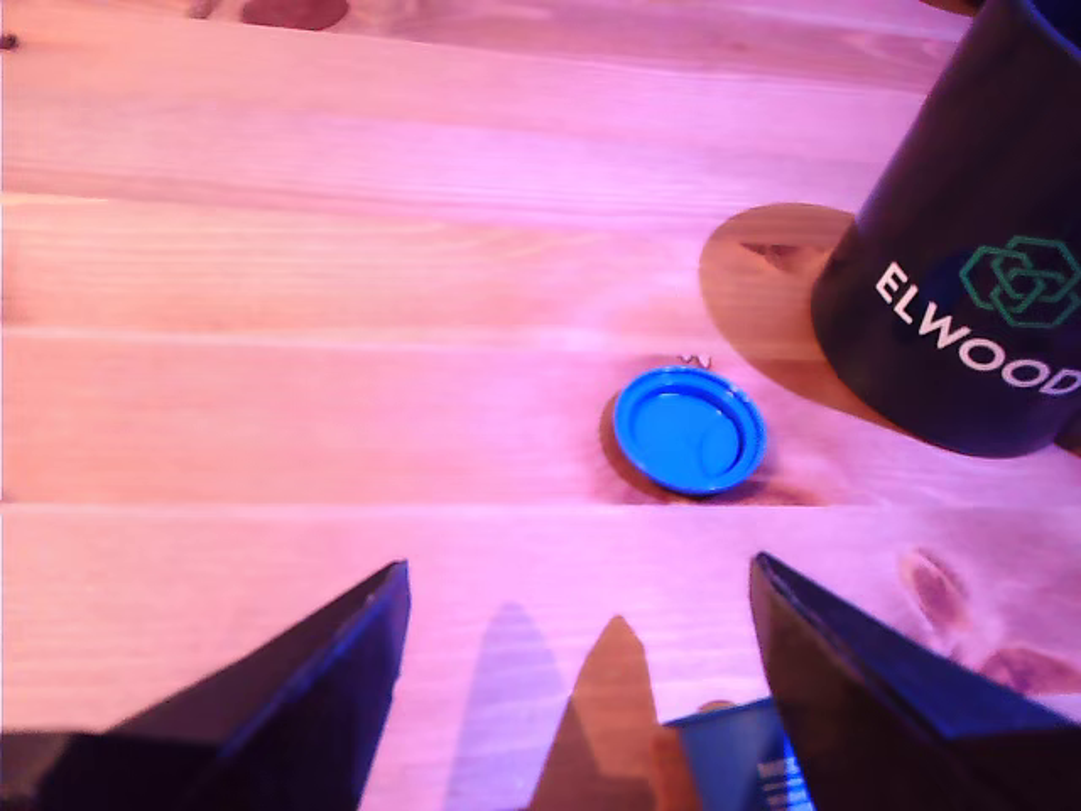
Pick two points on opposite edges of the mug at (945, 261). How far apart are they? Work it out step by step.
True size: about 9.2 cm
Edges: (945, 70), (945, 446)
Apparent size = 446 - 70 = 376 px
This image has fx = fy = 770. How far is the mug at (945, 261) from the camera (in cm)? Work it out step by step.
Distance = focal length * true size / apparent size = 770 * 9.2 / 376 = 18.8 cm
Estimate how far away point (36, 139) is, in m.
0.218
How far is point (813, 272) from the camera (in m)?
0.236
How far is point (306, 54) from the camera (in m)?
0.260
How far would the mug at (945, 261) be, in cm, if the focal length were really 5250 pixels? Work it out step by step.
Distance = focal length * true size / apparent size = 5250 * 9.2 / 376 = 128.5 cm
